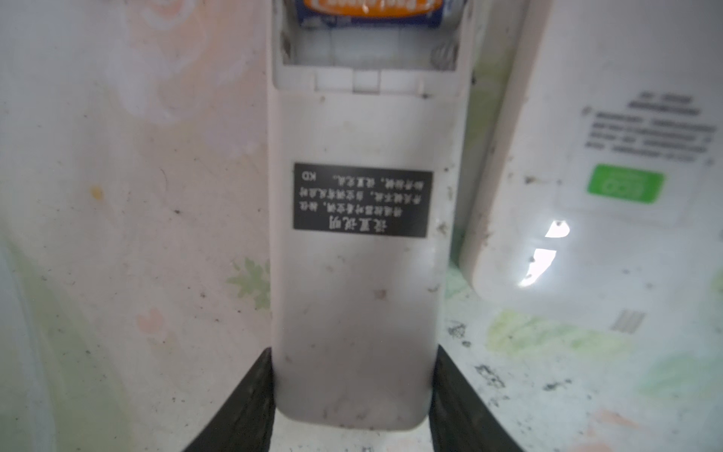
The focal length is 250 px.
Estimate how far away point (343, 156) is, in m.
0.068
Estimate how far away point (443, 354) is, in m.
0.085
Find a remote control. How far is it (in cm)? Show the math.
Position in the image: (359, 274)
Edge pixels: (269, 212), (454, 215)
Size in pixels = sqrt((454 - 269)**2 + (215 - 212)**2) = 185 px
Actual size ~ 5.2 cm
Distance = focal length * actual size / size in pixels = 250 * 5.2 / 185 = 7.0 cm
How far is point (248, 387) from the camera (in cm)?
7.3
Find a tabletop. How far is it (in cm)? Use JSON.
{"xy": [117, 196], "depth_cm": 10.8}
